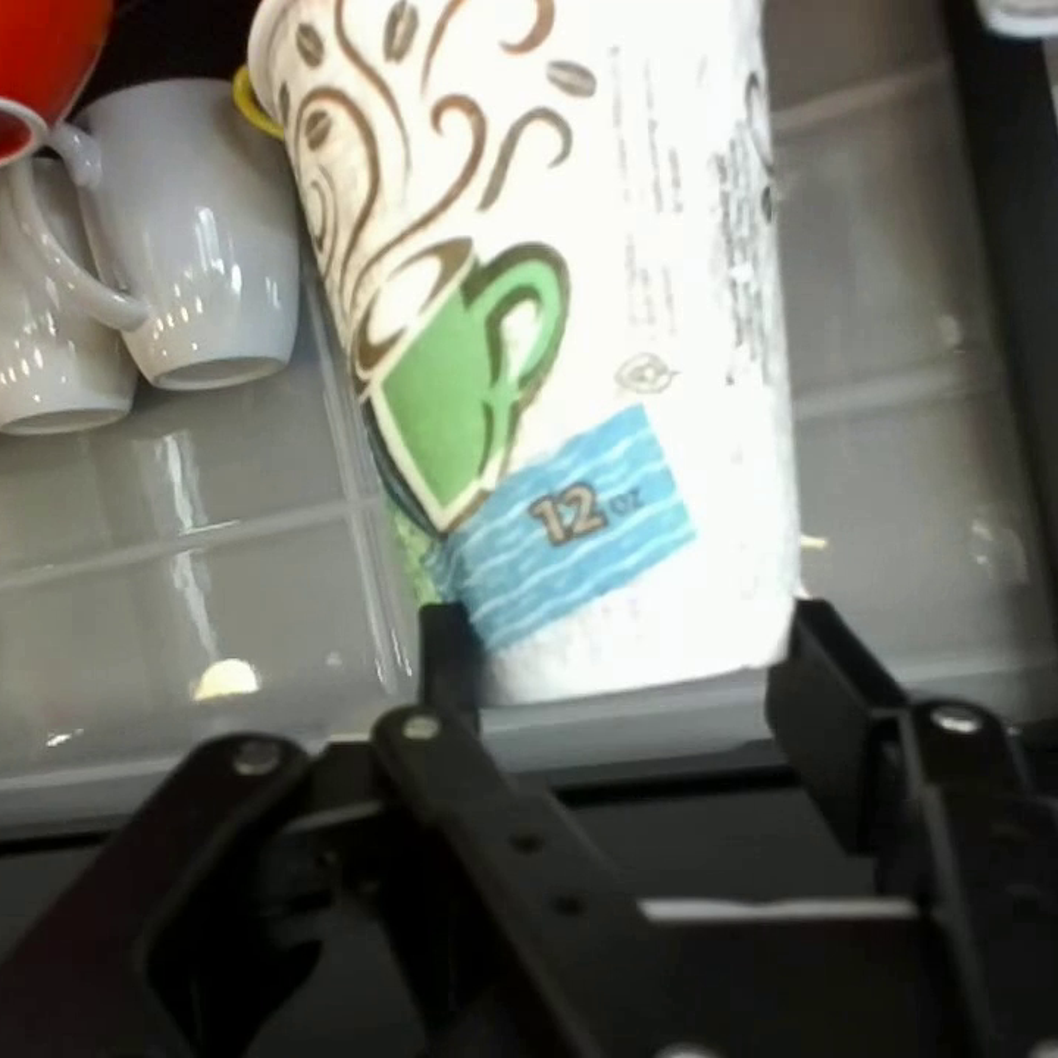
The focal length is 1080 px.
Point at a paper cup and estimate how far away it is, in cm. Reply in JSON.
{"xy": [532, 137], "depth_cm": 13.9}
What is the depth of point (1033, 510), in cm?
36.8
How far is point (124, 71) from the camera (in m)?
0.374
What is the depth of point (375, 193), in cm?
14.7
